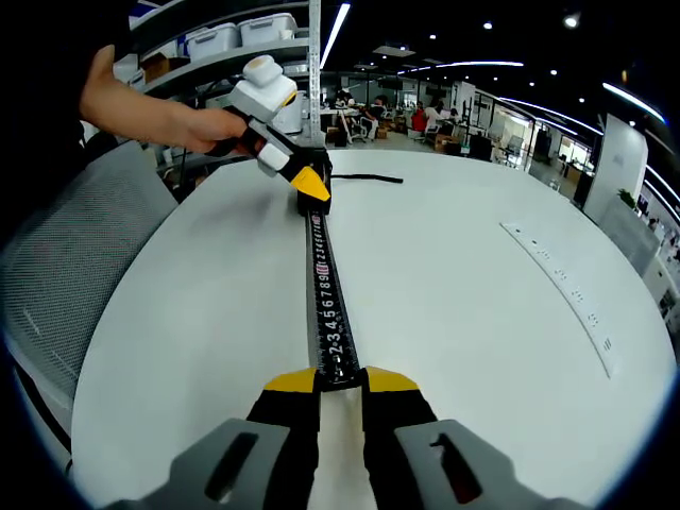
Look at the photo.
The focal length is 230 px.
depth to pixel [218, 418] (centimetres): 10.4
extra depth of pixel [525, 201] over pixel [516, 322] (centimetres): 24.1
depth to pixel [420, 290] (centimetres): 19.5
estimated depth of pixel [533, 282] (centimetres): 20.1
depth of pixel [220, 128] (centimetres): 19.6
